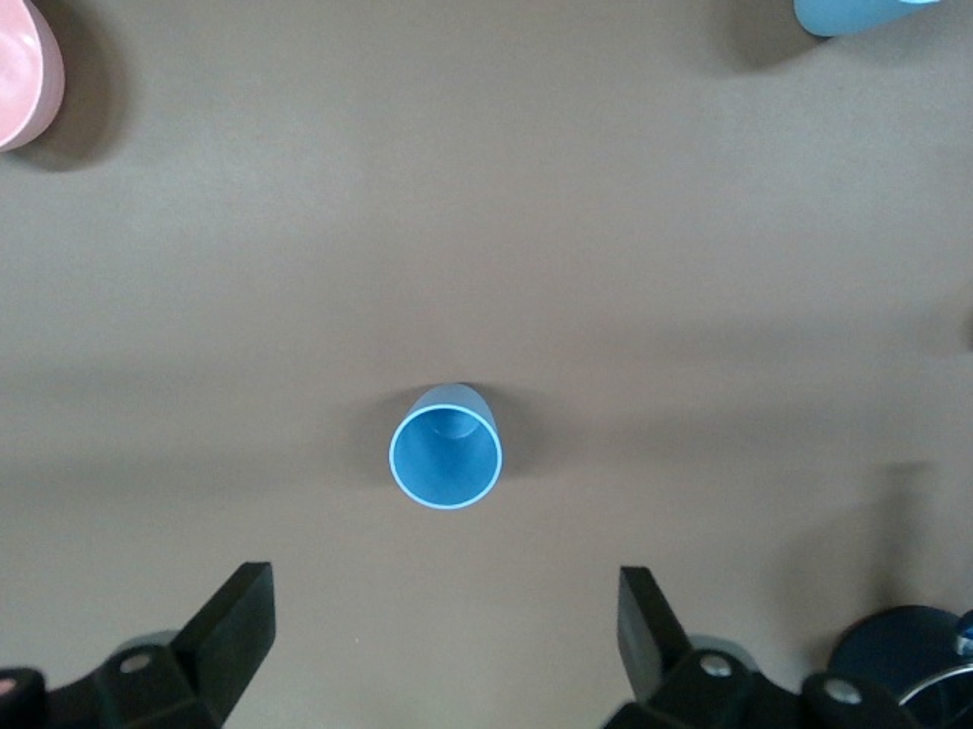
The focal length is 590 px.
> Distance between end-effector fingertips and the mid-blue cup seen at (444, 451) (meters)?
0.332
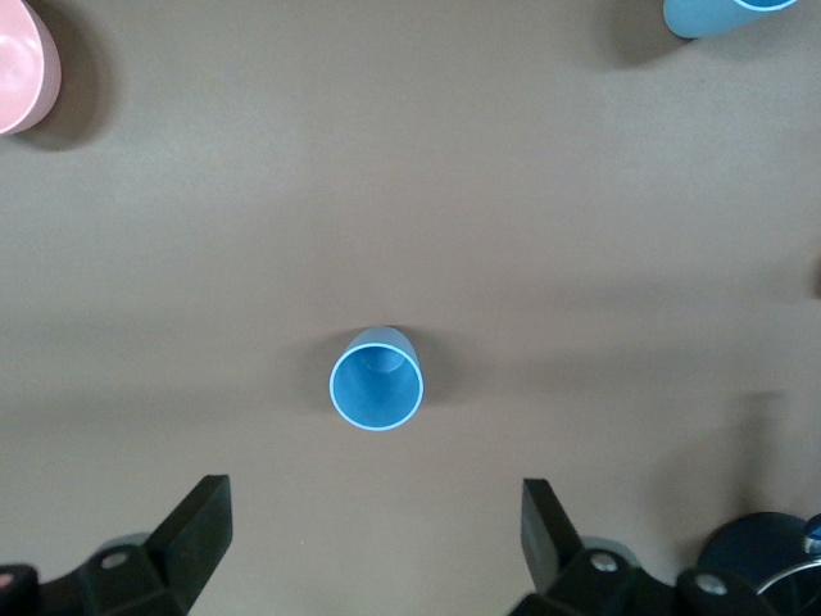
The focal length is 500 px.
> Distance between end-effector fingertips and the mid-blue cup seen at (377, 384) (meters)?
0.338
